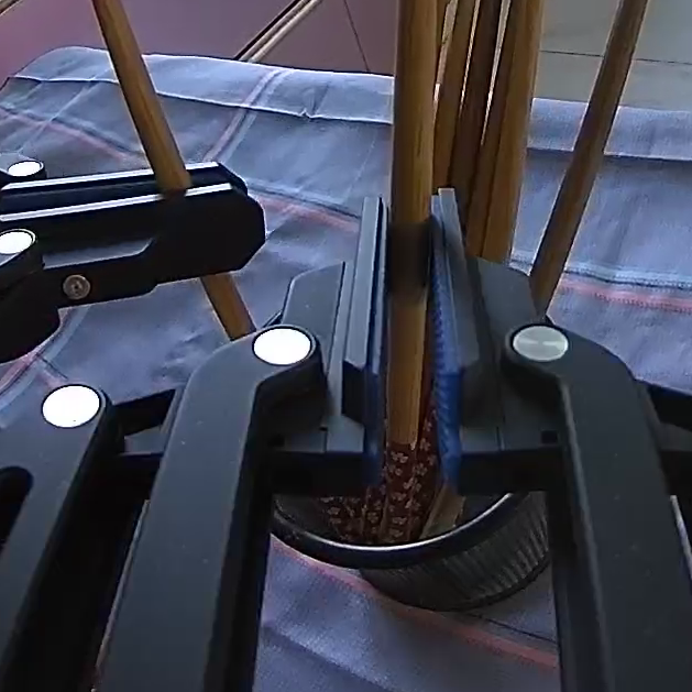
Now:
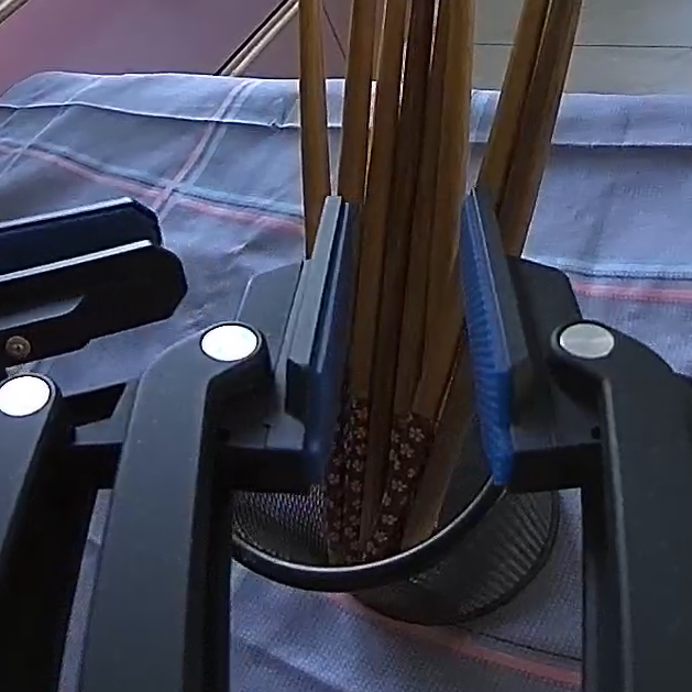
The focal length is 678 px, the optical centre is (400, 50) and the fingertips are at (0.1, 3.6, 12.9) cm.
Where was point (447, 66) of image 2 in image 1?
[513, 68]
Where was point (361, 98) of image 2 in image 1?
[420, 94]
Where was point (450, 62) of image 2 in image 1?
[516, 64]
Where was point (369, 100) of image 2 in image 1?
[430, 96]
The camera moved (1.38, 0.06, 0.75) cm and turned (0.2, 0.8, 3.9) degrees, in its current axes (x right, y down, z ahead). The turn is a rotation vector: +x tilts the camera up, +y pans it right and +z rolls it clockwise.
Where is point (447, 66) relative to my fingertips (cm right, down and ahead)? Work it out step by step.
In image 1: (513, 68)
Lens distortion: small
Without the rotation = (513, 68) rotated by (-0.2, -0.8, -3.9) degrees = (504, 63)
Disparity in x = 504 - 447 = 57 px
Pixels from centre = 504 - 400 = 104 px
Depth = (focal length · move right - pixels from centre · move ahead) / disparity = (678 · 1.38 - 104 · 0.75) / 57 = (935.64 - 78) / 57 = 857.64 / 57 = 15.0 cm
Right of the camera = (x - centre x) · depth / focal length = (447 - 400) · 15.0 / 678 = 1.0 cm
Down from the camera = (y - centre y) · depth / focal length = (66 - 50) · 15.0 / 678 = 0.4 cm
Offset = (right, down, depth) - fingertips = (1.0, 0.4, 15.0) - (0.1, 3.6, 12.9) = (0.9, -3.2, 2.1) cm
Between the fingers? no
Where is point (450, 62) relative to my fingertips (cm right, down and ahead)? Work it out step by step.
In image 1: (516, 64)
Lens distortion: small
Without the rotation = (516, 64) rotated by (-0.2, -0.8, -3.9) degrees = (507, 59)
Disparity in x = 507 - 450 = 57 px
Pixels from centre = 507 - 400 = 107 px
Depth = (focal length · move right - pixels from centre · move ahead) / disparity = (678 · 1.38 - 107 · 0.75) / 57 = (935.64 - 80.25) / 57 = 855.39 / 57 = 15.0 cm
Right of the camera = (x - centre x) · depth / focal length = (450 - 400) · 15.0 / 678 = 1.1 cm
Down from the camera = (y - centre y) · depth / focal length = (62 - 50) · 15.0 / 678 = 0.3 cm
Offset = (right, down, depth) - fingertips = (1.1, 0.3, 15.0) - (0.1, 3.6, 12.9) = (1.0, -3.3, 2.1) cm
Between the fingers? no
